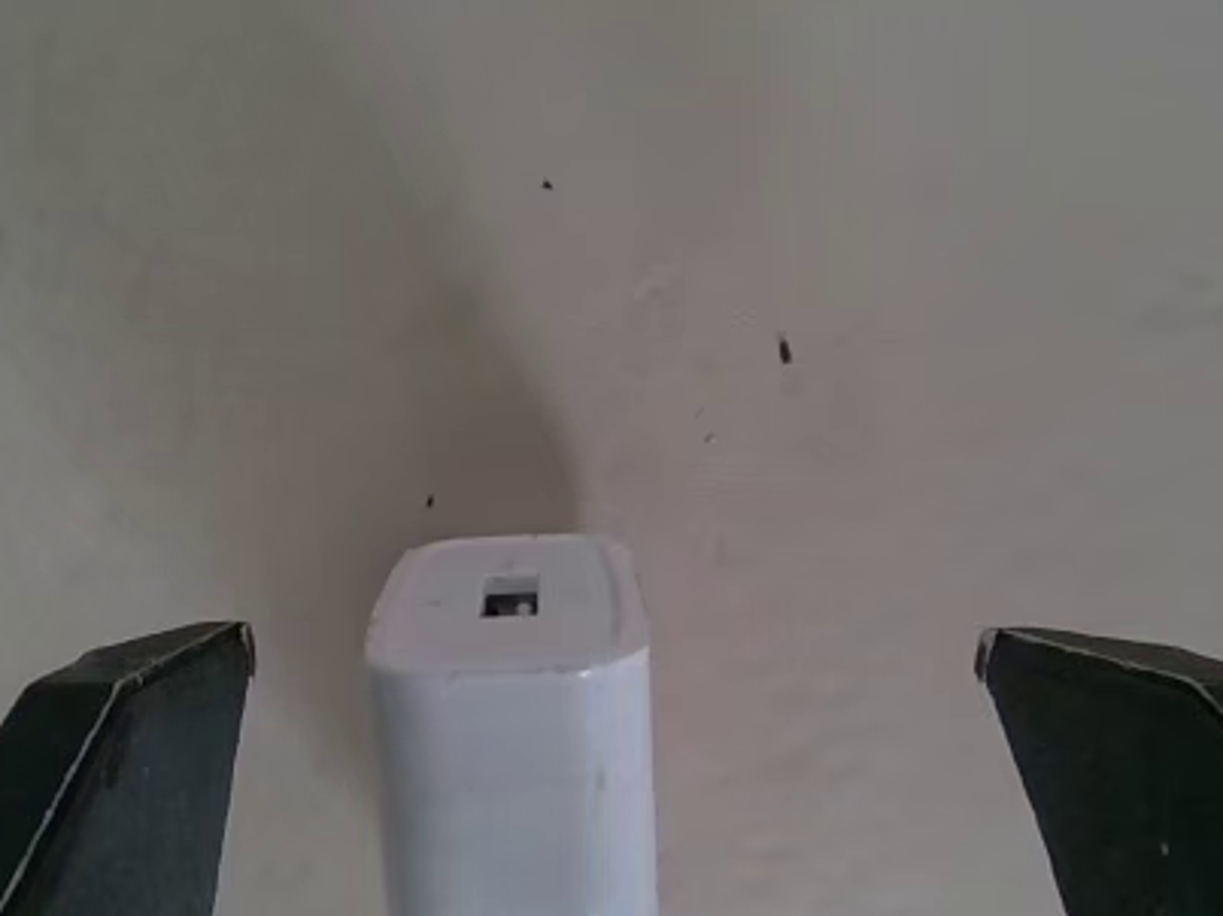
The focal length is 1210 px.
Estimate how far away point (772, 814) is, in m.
0.131
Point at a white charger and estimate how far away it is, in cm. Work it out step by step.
Pixel: (508, 641)
Edges: (387, 857), (654, 847)
Apparent span = √((654 - 387)² + (857 - 847)²) = 267 px
Real span ≈ 2.2 cm
Distance from the camera = focal length × real span / apparent span = 1210 × 2.2 / 267 = 10.0 cm
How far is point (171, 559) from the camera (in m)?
0.129
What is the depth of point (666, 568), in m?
0.128
